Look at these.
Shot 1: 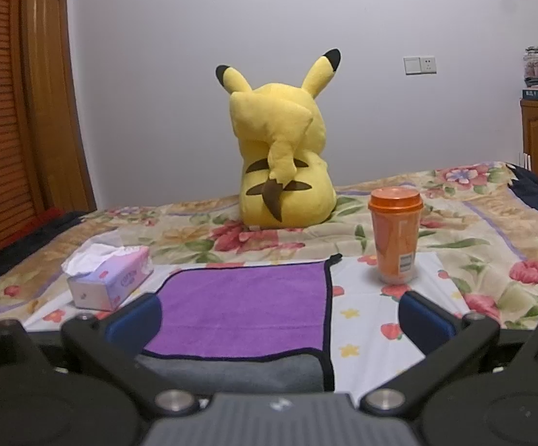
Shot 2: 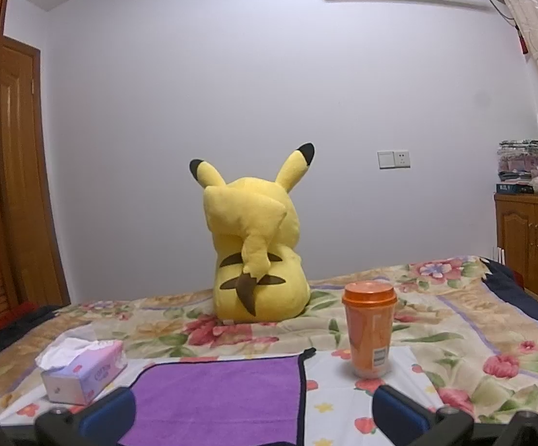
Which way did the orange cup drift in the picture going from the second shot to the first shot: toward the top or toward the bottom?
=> Toward the top
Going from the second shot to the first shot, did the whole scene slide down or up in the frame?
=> Up
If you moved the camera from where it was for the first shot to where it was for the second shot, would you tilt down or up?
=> Up
